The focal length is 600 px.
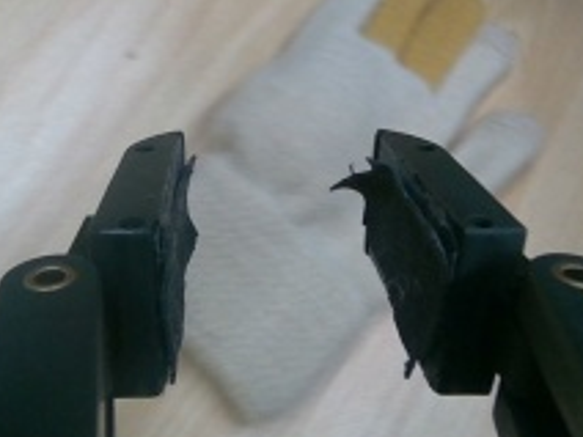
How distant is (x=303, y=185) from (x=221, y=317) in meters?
0.048

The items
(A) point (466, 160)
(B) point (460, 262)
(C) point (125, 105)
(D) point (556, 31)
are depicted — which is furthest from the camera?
(D) point (556, 31)

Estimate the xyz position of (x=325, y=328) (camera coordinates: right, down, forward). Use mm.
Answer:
(10, 33, 182)

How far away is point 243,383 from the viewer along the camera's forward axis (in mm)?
169

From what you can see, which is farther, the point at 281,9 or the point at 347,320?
the point at 281,9

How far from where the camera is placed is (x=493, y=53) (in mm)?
253

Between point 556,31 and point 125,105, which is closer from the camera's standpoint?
point 125,105

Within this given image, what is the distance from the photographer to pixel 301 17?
24.7cm

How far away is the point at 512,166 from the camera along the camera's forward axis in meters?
0.232

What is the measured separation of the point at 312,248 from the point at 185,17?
10.8 cm

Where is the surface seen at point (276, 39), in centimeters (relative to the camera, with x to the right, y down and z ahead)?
(-0.6, -7.2, 23.8)

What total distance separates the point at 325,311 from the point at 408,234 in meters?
0.094

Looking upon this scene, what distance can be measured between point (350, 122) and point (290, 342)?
0.074 m

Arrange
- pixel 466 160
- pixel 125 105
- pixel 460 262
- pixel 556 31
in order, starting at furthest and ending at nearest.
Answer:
pixel 556 31 → pixel 466 160 → pixel 125 105 → pixel 460 262

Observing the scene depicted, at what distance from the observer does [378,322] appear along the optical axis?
20.2cm

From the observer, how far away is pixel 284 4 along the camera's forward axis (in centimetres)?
24.7

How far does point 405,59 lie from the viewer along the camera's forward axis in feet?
0.755

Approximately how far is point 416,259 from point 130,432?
11.4 centimetres

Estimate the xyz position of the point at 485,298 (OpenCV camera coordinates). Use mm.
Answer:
(25, 10, 82)

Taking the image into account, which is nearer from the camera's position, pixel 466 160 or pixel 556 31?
pixel 466 160

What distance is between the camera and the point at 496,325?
8.3cm

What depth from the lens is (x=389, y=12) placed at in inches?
9.39

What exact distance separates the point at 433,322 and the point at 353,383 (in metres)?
0.114
